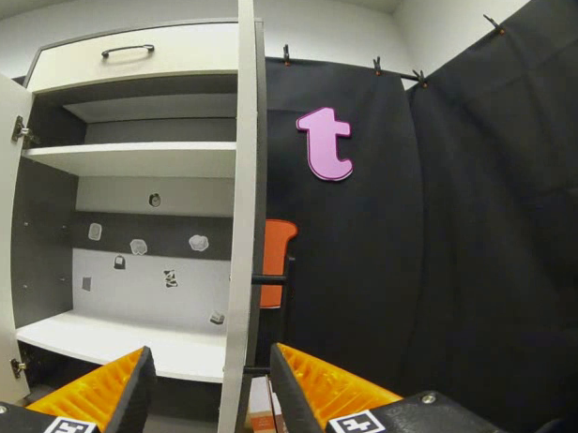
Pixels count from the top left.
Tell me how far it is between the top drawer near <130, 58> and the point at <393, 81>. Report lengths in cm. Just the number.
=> 72.9
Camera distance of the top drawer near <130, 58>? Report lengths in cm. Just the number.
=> 36.2
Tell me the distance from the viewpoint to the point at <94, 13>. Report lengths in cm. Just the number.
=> 113.9
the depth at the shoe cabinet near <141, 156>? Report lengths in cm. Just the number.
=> 38.5
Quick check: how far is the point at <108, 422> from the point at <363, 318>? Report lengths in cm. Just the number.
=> 65.1
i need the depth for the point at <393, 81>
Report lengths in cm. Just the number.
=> 78.6
